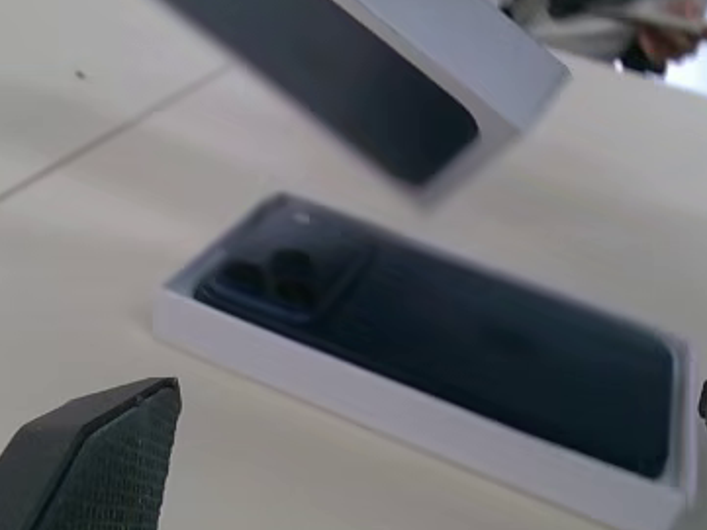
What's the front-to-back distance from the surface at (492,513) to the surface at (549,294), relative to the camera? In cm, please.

Approximately 7.8 cm.

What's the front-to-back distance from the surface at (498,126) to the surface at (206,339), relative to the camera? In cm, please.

Approximately 3.2 cm.

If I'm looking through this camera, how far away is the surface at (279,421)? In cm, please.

It's 22.9 cm away.

